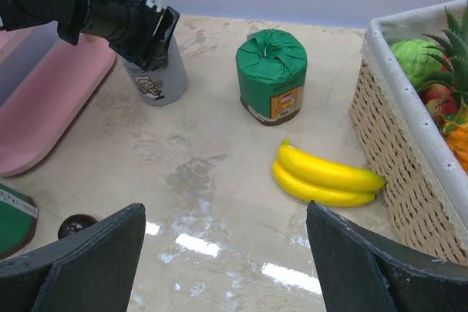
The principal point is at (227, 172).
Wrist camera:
Assuming camera axes x right, y down, z forward, what's the position vector of the green roll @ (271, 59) with respect to the gripper fingertips, in cm? Answer: 7.0, -19.3, 32.0
